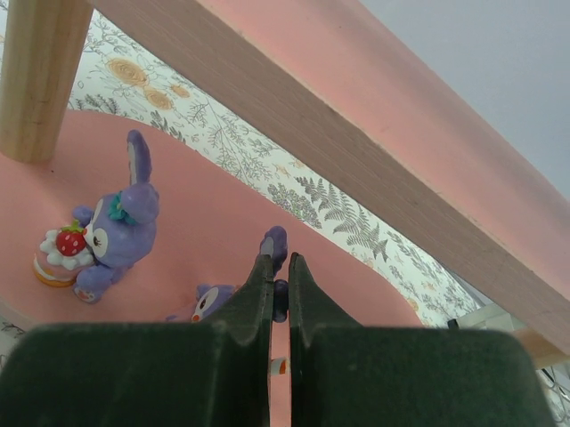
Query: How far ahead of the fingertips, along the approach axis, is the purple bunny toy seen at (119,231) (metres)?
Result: Approx. 0.013 m
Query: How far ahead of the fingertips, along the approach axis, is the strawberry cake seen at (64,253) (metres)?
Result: Approx. 0.010 m
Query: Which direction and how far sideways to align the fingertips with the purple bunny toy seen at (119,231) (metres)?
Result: Left by 0.072 m
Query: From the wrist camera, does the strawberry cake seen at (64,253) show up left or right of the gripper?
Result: Left
